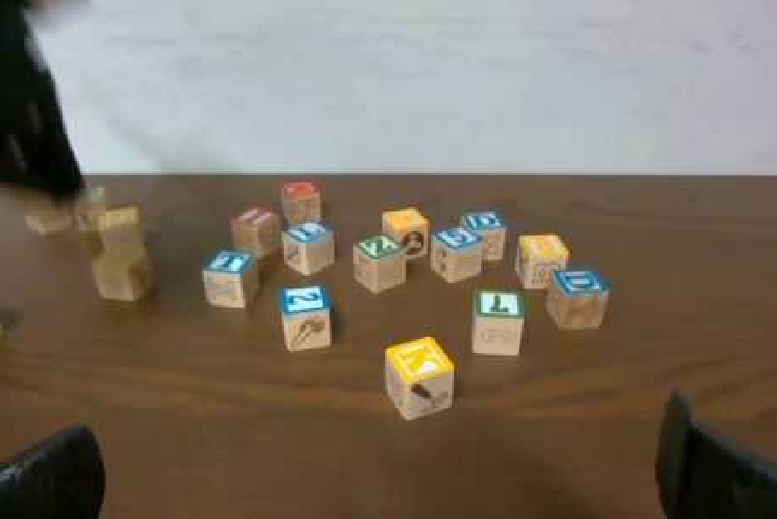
To slide the yellow-faced cube at (541, 249) away from the wooden cube at (420, 372), which way should I push it, left or right, from the camera's view? right
From the camera's spot, on which side of the yellow-faced cube at (541, 249) should I tell someone to look for the wooden cube at (420, 372), right or left? left
If you index the photo as a matrix with rows counted from the top, does the yellow-faced cube at (541, 249) sit in a later row than the wooden cube at (420, 372)? no
